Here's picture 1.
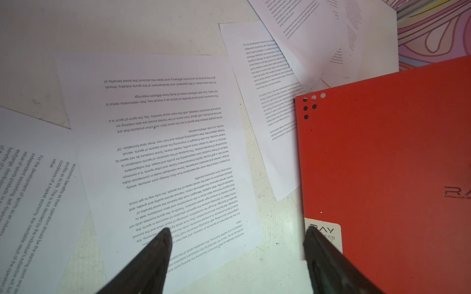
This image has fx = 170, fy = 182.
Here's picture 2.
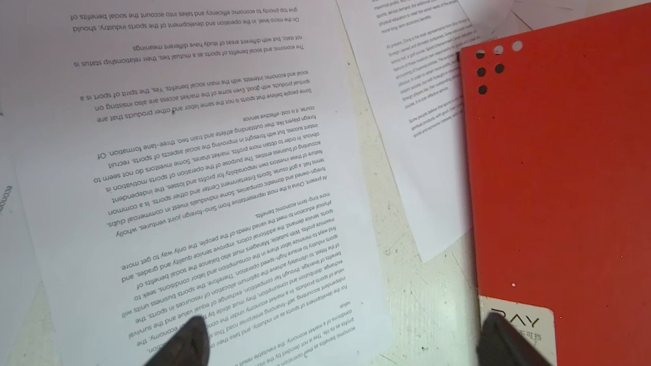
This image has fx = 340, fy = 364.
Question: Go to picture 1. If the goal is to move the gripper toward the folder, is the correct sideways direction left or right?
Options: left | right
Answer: right

